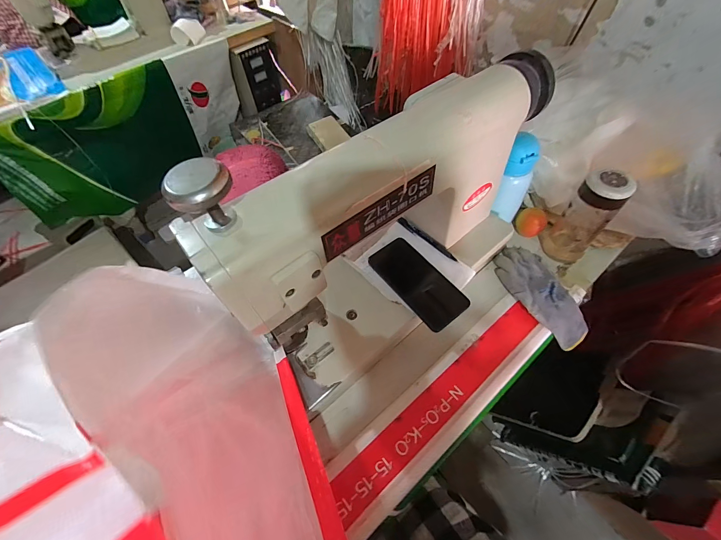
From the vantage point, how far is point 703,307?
1.985 ft

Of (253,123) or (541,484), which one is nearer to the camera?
(541,484)

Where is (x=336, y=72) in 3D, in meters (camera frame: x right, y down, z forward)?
(-0.098, -0.818, 1.316)

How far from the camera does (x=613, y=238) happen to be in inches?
22.60

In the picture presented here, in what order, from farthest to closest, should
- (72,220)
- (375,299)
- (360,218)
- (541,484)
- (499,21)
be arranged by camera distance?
(72,220)
(541,484)
(499,21)
(375,299)
(360,218)

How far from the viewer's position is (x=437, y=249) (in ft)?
1.795

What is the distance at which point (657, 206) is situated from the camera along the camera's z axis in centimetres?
52.9

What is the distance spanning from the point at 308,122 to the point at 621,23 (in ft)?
3.476

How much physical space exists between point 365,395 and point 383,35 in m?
0.911

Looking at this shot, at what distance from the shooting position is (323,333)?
1.588 feet

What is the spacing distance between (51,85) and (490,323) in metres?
1.523

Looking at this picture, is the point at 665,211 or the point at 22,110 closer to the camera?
the point at 665,211

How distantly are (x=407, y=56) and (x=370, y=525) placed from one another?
1026 millimetres

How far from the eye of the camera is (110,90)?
3.596 ft

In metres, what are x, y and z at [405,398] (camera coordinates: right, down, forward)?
(0.066, 0.191, 0.471)

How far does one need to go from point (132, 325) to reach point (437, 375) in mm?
407

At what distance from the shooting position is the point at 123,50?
1.160 meters

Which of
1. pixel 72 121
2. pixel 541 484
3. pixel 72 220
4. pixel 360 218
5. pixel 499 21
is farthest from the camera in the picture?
pixel 72 220

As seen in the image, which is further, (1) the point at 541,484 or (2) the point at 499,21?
(1) the point at 541,484

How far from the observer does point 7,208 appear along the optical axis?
169.5 cm

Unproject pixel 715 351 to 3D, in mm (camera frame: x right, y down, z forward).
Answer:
(558, 128, 501)

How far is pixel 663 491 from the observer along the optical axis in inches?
23.67

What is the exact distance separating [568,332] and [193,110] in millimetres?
1558
